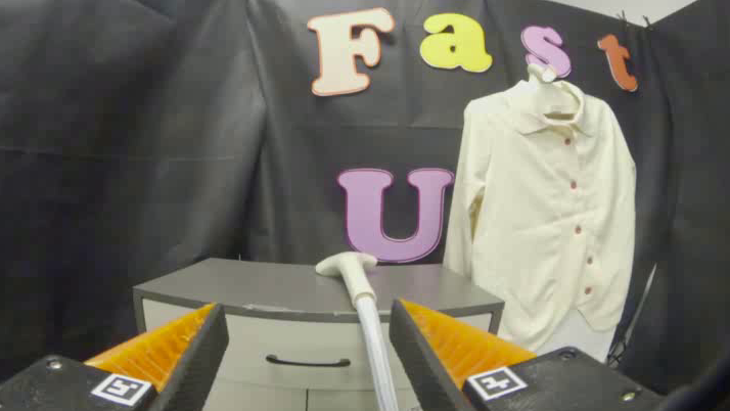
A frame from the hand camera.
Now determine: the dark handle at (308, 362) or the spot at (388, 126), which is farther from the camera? The spot at (388, 126)
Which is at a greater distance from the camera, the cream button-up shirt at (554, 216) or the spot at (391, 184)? The spot at (391, 184)
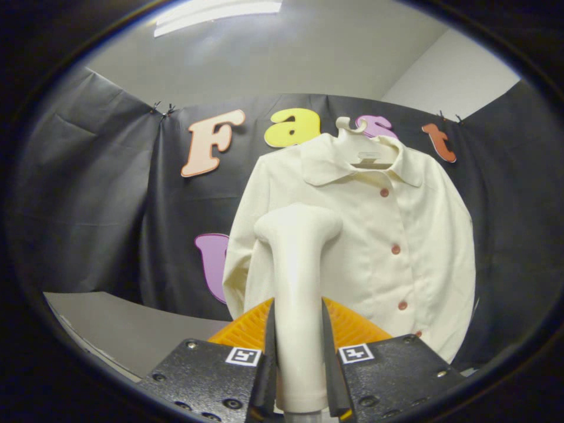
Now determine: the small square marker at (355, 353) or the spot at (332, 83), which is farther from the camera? The spot at (332, 83)
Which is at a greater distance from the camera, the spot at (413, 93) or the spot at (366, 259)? The spot at (413, 93)
